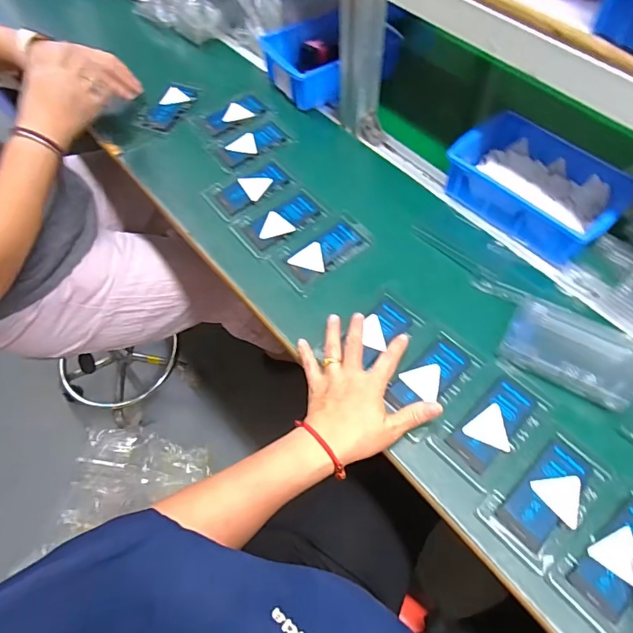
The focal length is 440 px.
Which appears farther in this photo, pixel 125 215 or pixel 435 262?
pixel 125 215

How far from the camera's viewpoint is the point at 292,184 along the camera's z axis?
0.625 metres

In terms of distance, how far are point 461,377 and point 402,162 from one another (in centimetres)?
34.2

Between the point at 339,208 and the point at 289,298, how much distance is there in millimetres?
154

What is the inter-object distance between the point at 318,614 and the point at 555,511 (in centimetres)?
28.3

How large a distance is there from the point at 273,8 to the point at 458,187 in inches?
17.12

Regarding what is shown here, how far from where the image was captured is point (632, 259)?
1.682 feet

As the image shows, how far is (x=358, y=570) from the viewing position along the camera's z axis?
536 mm

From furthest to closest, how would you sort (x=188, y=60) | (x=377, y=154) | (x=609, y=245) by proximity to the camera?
(x=188, y=60) > (x=377, y=154) > (x=609, y=245)

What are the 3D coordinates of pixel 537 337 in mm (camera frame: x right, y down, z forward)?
(237, 22, 473)

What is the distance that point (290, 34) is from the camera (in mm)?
727

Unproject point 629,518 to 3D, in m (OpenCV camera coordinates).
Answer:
(0.289, 0.187, 0.407)

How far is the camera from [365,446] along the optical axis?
1.374 feet

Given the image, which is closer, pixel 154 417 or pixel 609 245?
pixel 609 245

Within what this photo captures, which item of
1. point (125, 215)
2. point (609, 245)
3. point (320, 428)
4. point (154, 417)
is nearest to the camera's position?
point (320, 428)

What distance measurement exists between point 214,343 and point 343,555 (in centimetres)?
79.0

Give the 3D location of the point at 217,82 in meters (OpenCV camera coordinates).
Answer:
(-0.167, -0.396, 0.745)

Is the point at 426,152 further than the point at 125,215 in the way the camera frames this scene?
No

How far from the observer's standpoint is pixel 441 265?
0.551m

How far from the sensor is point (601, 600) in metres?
0.375

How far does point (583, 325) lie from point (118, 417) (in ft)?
3.500

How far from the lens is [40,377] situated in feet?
5.169

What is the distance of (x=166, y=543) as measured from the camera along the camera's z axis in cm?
20.4
